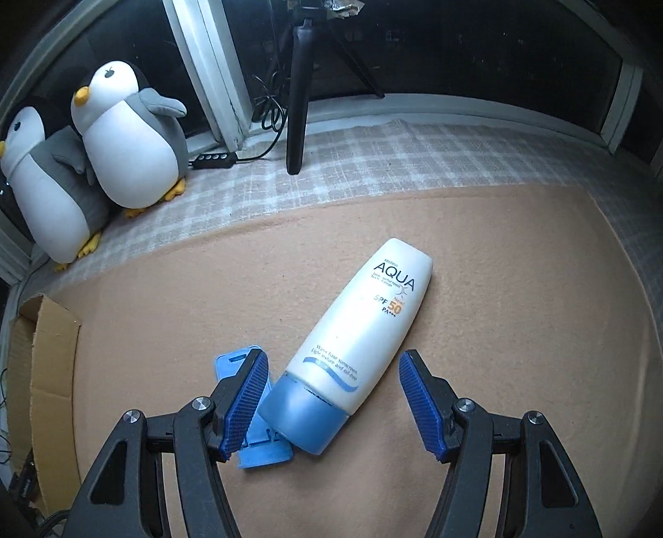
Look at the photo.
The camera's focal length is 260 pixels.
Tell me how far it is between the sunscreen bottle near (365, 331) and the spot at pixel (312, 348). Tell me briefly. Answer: Close to 2.9 cm.
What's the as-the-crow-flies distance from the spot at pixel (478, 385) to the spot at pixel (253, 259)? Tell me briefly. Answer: Roughly 18.7 cm.
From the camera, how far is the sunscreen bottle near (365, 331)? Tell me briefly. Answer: About 13.3 cm from the camera.
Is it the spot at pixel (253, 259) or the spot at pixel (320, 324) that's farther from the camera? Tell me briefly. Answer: The spot at pixel (253, 259), I'd say.
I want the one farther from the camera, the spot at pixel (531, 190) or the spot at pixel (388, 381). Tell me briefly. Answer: Looks like the spot at pixel (531, 190).
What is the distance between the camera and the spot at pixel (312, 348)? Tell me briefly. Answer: Close to 13.1 cm.
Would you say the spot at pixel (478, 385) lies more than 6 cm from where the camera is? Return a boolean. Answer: True
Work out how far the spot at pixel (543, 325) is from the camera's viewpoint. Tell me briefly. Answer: Somewhere near 14.4 cm.
